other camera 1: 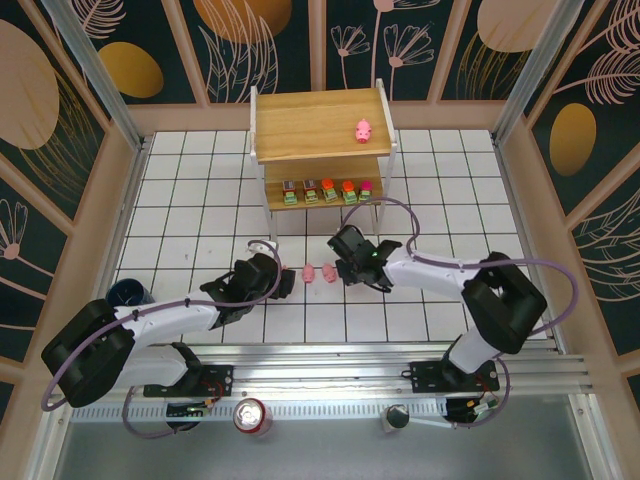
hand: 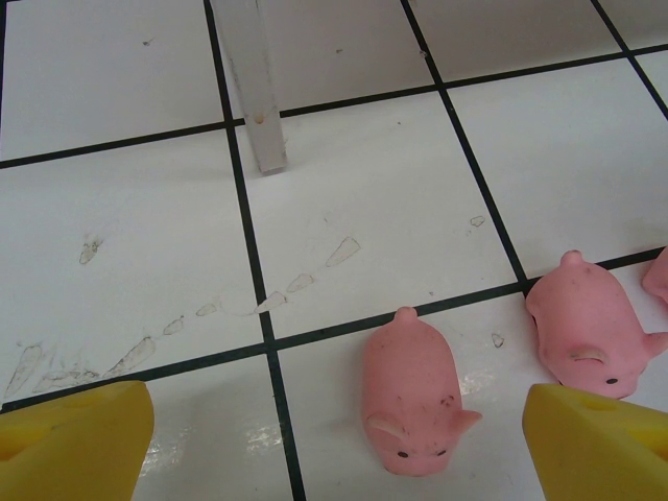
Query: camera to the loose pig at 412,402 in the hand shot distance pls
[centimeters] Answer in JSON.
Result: {"estimate_cm": 11.9}
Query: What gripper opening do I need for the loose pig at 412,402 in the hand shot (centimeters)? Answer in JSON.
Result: {"estimate_cm": 3.2}
